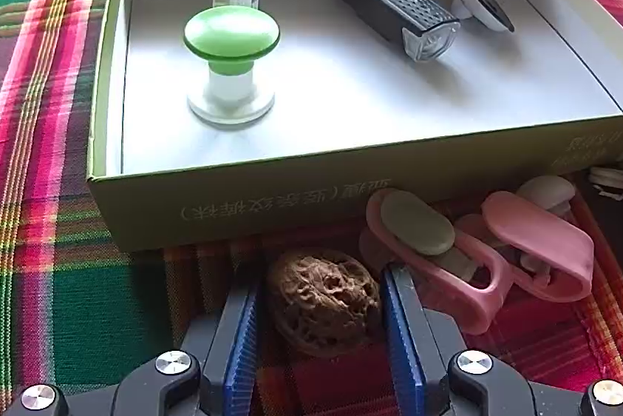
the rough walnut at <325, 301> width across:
27 millimetres
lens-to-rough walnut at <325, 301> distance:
100 millimetres
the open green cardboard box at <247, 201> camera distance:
120 millimetres
